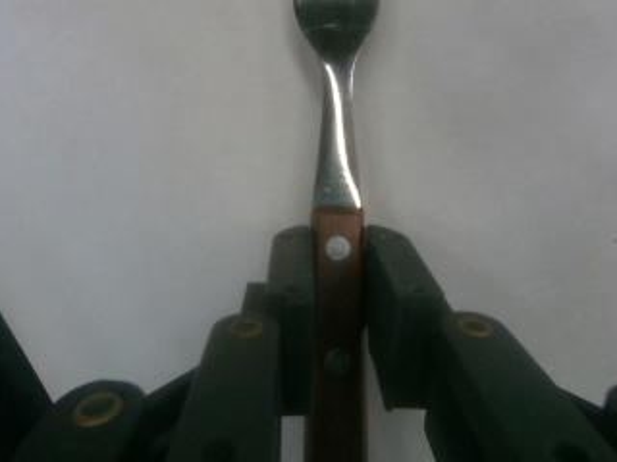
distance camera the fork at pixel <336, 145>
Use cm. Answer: Roughly 9.4 cm
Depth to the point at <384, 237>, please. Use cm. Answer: Roughly 9.1 cm
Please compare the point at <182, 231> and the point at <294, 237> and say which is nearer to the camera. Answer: The point at <294, 237>
